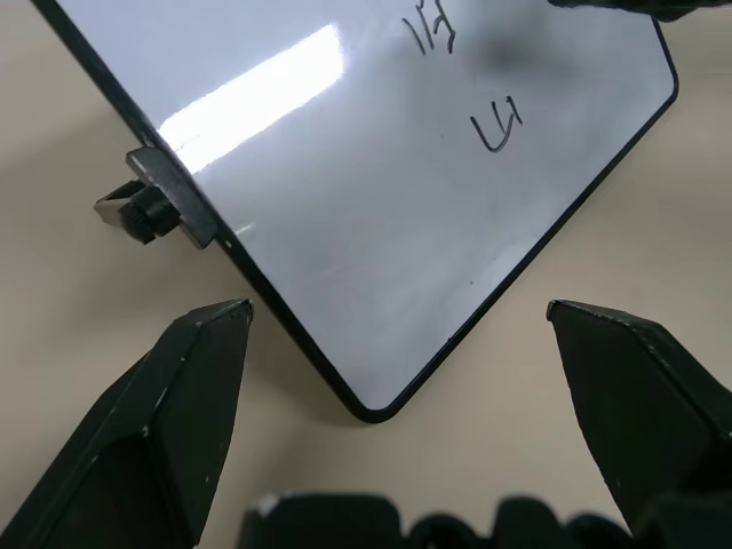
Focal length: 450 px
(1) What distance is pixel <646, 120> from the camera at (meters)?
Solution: Approximately 0.221 meters
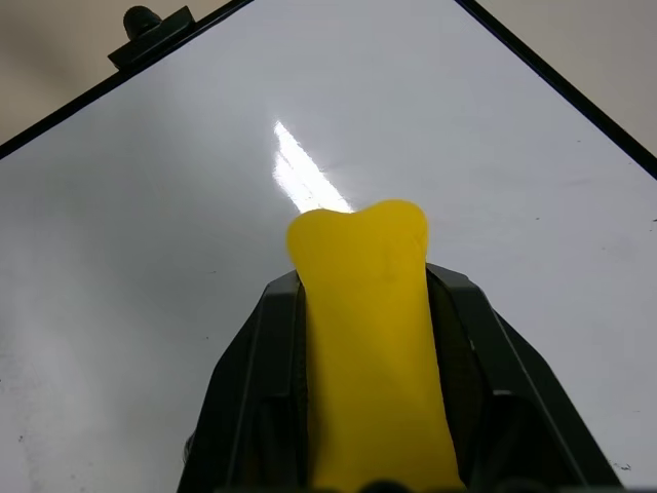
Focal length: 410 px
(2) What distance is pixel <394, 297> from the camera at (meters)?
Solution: Approximately 0.084 meters
